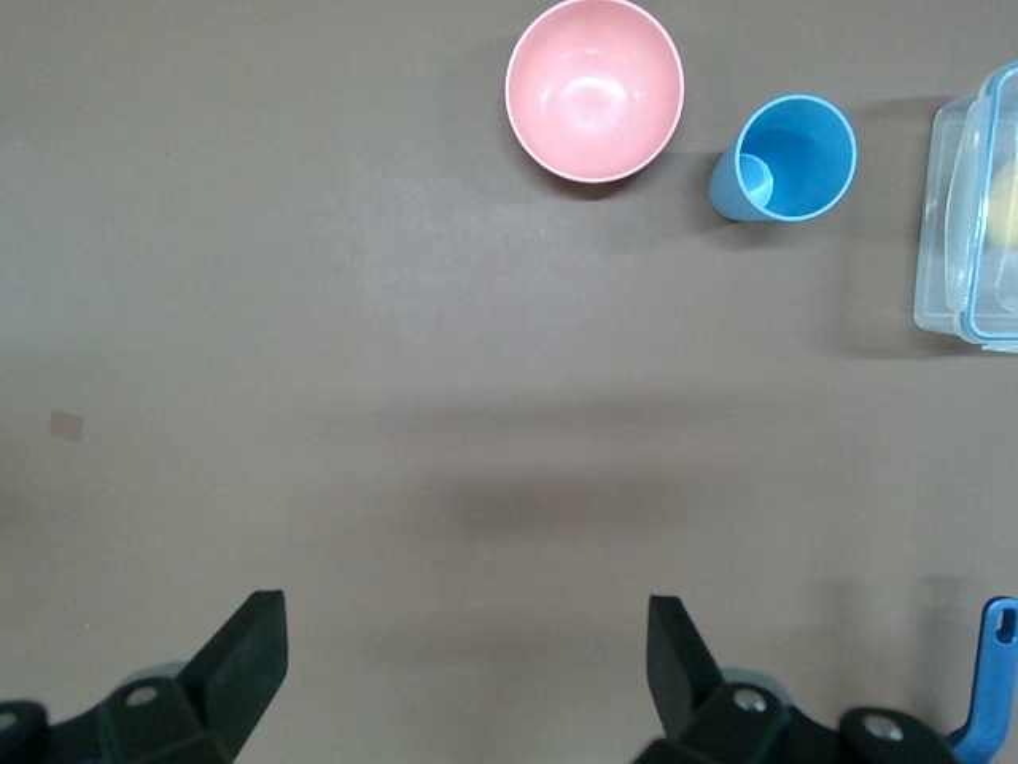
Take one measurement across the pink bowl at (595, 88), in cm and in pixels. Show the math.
True size ≈ 13.4 cm
Edge pixels: (506, 91), (683, 91)
Apparent size = 683 − 506 = 177 px
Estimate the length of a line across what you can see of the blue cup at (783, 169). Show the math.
True size ≈ 9.3 cm
Edge pixels: (783, 97), (783, 220)
Apparent size = 220 − 97 = 123 px
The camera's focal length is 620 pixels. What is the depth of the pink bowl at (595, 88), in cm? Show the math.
Distance from the camera = focal length × true size ÷ apparent size = 620 × 13.4 ÷ 177 = 46.9 cm
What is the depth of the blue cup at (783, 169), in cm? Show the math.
Distance from the camera = focal length × true size ÷ apparent size = 620 × 9.3 ÷ 123 = 46.9 cm
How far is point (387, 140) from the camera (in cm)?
52.3
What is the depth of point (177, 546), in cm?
56.9
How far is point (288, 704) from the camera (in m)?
0.587
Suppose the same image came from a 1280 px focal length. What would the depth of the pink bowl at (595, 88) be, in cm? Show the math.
Distance from the camera = focal length × true size ÷ apparent size = 1280 × 13.4 ÷ 177 = 96.9 cm
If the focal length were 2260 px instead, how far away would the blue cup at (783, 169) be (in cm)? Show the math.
Distance from the camera = focal length × true size ÷ apparent size = 2260 × 9.3 ÷ 123 = 170.9 cm
